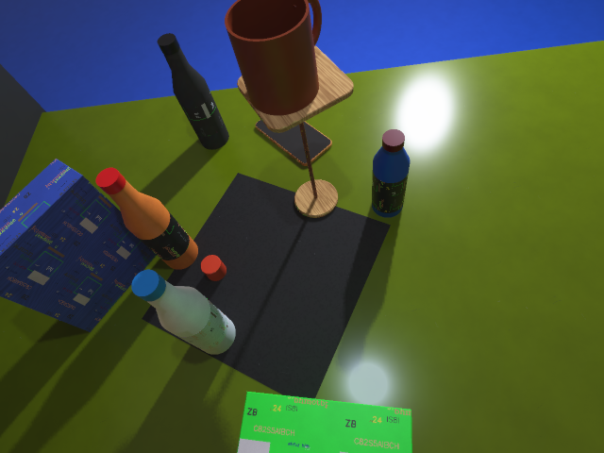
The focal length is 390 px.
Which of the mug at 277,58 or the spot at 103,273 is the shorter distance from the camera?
Between the mug at 277,58 and the spot at 103,273, the one closer to the camera is the mug at 277,58.
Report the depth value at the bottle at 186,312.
The distance between the lens and the bottle at 186,312 is 18.3 inches.
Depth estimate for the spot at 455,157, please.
In camera coordinates, the spot at 455,157 has a depth of 27.9 inches.
